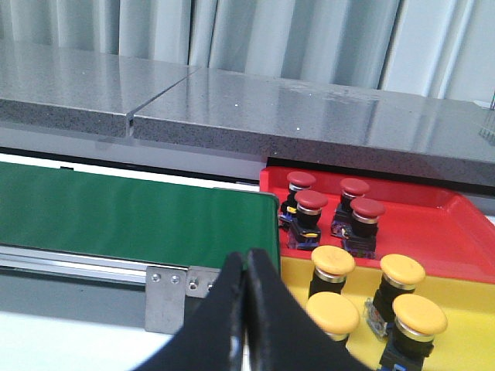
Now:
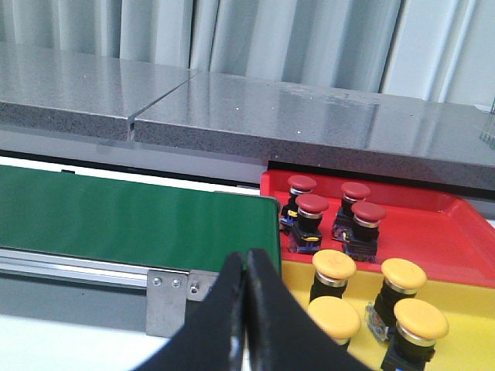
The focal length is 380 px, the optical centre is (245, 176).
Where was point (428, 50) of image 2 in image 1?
[427, 46]
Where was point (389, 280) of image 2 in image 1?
[388, 275]
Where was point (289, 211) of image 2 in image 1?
[288, 207]
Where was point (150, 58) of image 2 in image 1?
[149, 55]
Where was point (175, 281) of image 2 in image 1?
[174, 277]
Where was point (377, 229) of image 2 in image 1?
[376, 225]
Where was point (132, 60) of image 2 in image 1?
[131, 57]
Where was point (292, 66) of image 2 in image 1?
[291, 62]
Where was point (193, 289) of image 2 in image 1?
[192, 285]
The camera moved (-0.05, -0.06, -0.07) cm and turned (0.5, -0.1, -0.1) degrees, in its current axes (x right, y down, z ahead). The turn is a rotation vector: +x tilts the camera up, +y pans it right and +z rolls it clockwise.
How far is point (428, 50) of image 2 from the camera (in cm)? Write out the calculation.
Match in image 1: (427, 46)
Lens distortion: small
Corrected for the turn = (427, 46) rotated by (-0.5, 0.1, 0.1) degrees = (428, 50)
Disparity in x = 428 - 428 = 0 px, too small to triangulate
Depth by eye: about 113.4 cm
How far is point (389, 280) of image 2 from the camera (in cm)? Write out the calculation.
Match in image 1: (388, 275)
Lens distortion: small
Corrected for the turn = (388, 275) rotated by (-0.5, 0.1, 0.1) degrees = (389, 279)
Disparity in y = 279 - 280 = -1 px, too small to triangulate
Depth by eye: about 33.6 cm
